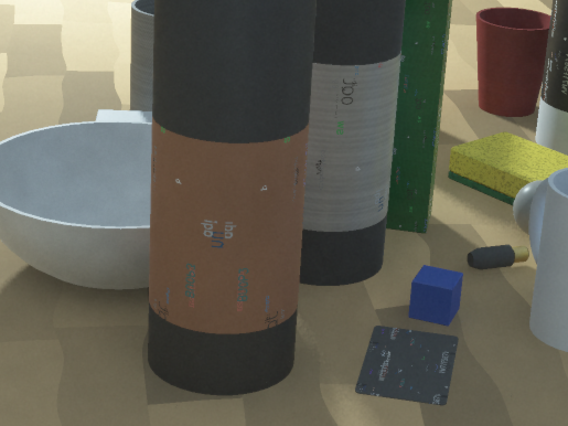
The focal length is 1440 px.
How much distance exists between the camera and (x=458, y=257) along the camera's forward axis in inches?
40.20

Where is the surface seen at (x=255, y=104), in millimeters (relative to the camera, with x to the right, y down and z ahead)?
(-15, -58, 764)

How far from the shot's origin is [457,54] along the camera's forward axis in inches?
58.08

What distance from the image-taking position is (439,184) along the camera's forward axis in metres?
1.146

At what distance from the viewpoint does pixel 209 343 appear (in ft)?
2.688

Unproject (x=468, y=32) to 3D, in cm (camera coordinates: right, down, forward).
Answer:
(19.9, -19.5, 155.3)

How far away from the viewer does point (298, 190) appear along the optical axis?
809 millimetres

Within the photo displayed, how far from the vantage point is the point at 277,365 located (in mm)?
842

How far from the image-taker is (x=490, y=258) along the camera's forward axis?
997 millimetres

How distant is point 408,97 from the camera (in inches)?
40.08

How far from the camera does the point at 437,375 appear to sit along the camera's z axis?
86.4 centimetres

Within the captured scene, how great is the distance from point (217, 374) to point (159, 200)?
0.348 ft

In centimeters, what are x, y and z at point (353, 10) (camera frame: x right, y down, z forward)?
(4.3, -12.6, 89.4)
